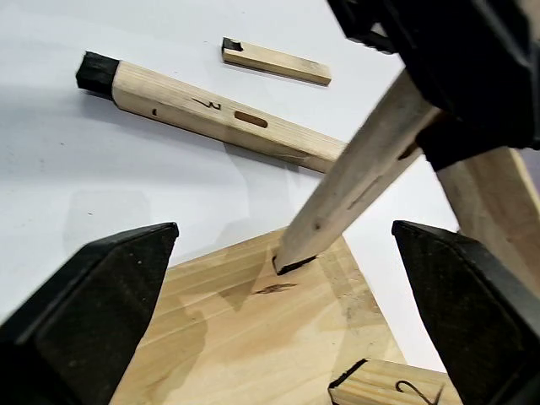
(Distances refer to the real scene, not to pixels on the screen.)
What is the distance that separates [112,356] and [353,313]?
0.167 m

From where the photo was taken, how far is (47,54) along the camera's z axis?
0.691ft

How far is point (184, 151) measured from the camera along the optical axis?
222mm

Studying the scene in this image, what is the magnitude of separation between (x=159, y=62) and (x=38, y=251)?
7.81 inches

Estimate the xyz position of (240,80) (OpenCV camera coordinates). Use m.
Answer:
(-0.041, -0.150, 0.284)

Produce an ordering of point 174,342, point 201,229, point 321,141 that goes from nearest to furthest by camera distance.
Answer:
1. point 174,342
2. point 201,229
3. point 321,141

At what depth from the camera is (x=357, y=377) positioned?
0.163m

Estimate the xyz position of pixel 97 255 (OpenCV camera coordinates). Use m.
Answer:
(-0.044, 0.010, 0.063)

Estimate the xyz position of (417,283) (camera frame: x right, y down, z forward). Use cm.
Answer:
(4.6, 2.2, 8.5)

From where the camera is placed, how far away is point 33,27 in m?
0.215

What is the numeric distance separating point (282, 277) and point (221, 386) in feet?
0.242

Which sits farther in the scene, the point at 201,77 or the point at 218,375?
the point at 201,77

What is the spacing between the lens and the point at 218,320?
157 mm

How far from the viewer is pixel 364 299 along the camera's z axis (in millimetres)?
201

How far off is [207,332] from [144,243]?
9.6cm

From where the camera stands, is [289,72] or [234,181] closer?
[234,181]

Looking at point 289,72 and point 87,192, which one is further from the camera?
point 289,72

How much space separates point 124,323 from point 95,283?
0.054ft

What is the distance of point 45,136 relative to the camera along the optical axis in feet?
0.607

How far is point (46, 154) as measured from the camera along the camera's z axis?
0.180 m

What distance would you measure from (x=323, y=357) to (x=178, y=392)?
91 mm

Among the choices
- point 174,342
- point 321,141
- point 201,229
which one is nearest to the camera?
point 174,342

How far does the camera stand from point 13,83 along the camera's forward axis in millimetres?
191
